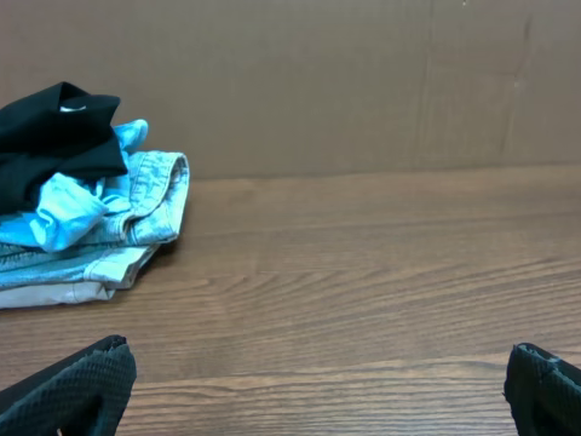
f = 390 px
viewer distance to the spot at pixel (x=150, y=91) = 569 mm
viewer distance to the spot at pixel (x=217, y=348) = 324 mm
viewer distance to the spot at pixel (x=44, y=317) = 372 mm
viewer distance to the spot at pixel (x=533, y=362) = 80 mm
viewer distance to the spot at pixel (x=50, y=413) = 71 mm
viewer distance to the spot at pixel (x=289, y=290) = 383 mm
